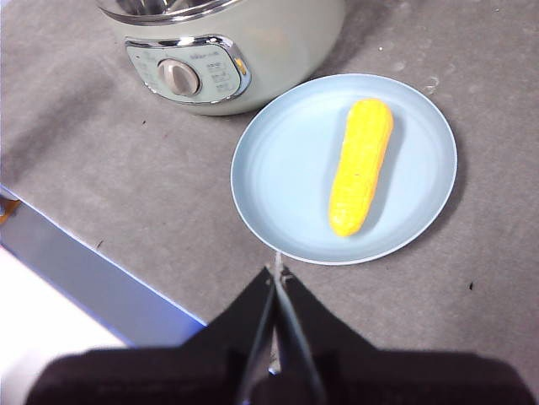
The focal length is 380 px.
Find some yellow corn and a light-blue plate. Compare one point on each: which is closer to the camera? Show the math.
Yellow corn: pixel (369, 122), depth ~ 33.2 cm
Light-blue plate: pixel (287, 155), depth ~ 38.2 cm
Compare the depths: 33.2 < 38.2
Answer: yellow corn
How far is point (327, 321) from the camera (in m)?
0.091
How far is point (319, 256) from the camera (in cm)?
31.6
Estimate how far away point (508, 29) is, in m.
0.393
